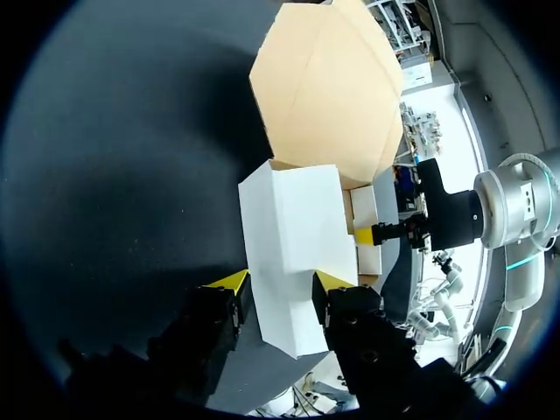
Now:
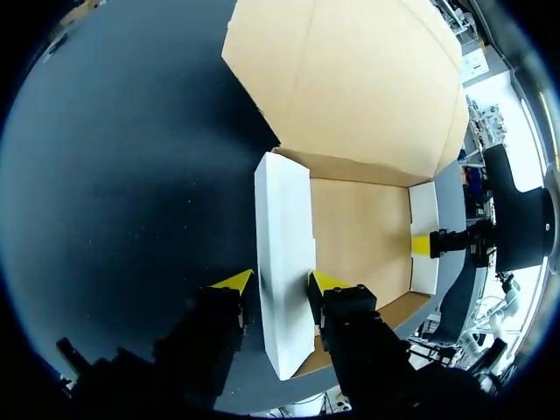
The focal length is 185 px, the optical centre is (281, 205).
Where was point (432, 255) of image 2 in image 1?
[375, 243]
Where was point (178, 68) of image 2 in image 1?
[165, 65]
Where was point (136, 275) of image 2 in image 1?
[132, 290]
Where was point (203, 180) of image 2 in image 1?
[194, 186]
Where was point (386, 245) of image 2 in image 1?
hidden
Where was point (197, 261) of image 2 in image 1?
[194, 265]
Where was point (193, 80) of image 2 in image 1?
[180, 81]
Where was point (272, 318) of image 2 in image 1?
[270, 305]
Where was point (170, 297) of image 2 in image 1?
[171, 306]
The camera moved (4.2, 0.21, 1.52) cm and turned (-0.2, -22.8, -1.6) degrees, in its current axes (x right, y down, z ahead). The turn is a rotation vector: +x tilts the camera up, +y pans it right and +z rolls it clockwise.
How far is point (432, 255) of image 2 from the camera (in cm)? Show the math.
In image 1: (375, 243)
Lens distortion: too large to triangulate
Depth ≈ 13.9 cm
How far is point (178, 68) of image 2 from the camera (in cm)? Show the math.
In image 1: (165, 65)
Lens distortion: too large to triangulate
Depth ≈ 11.0 cm
